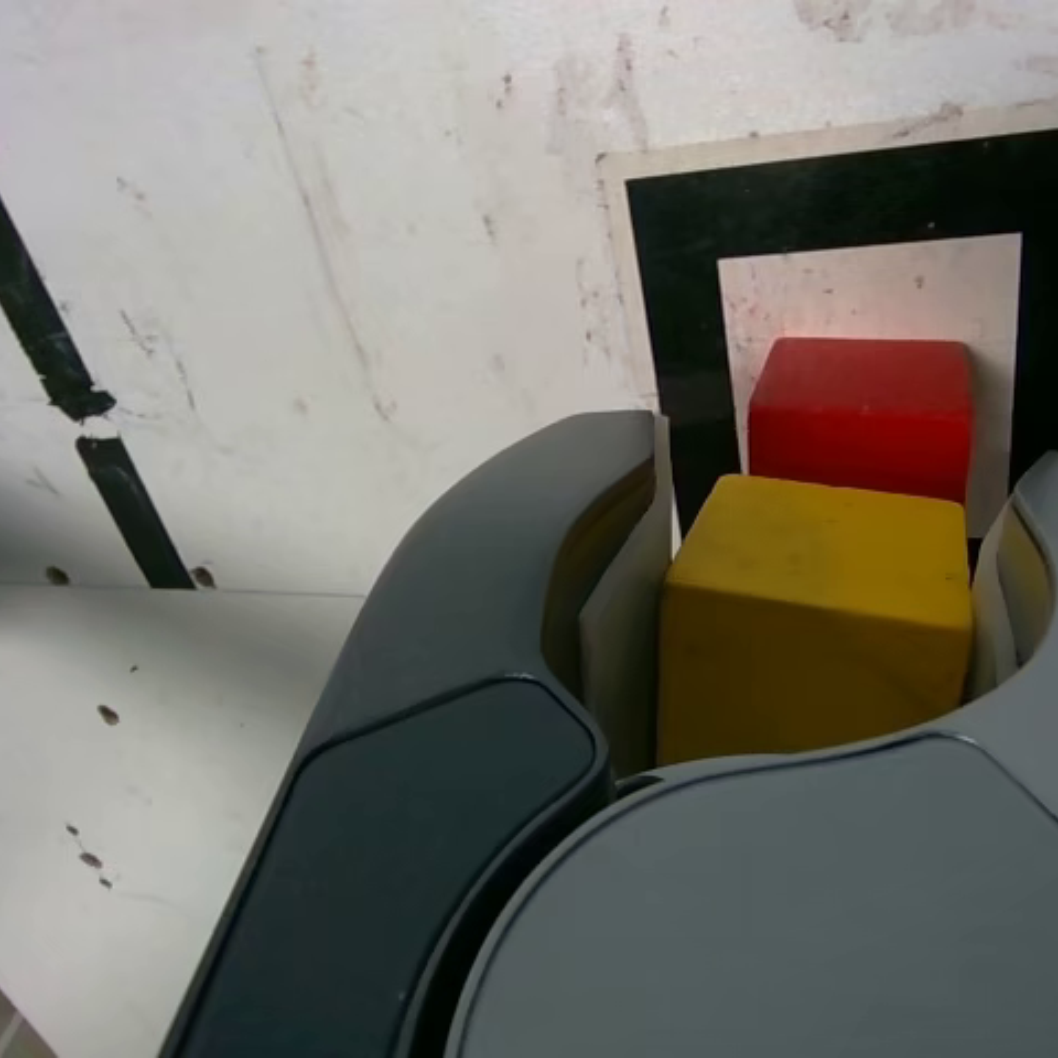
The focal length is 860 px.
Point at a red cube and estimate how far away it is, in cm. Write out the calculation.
Position in the image: (858, 413)
Endpoints: (753, 397), (969, 424)
Size in the image = √((969 − 753)² + (424 − 397)²) = 218 px
Physical size ≈ 3.9 cm
Depth = focal length × physical size / size in the image = 860 × 3.9 / 218 = 15.4 cm
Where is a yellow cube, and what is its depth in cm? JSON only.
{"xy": [770, 651], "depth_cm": 10.9}
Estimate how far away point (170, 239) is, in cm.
22.2
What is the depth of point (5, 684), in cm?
35.5
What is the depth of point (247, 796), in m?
0.35
